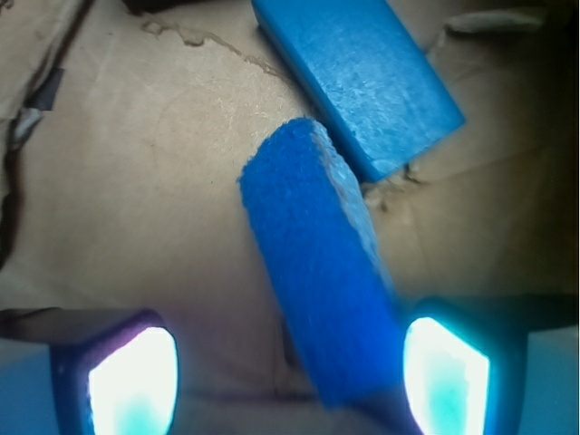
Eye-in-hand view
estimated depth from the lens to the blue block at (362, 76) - 87 mm
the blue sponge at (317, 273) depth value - 82 mm
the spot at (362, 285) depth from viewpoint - 81 mm
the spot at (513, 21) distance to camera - 101 mm
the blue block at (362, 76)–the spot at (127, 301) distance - 107 mm
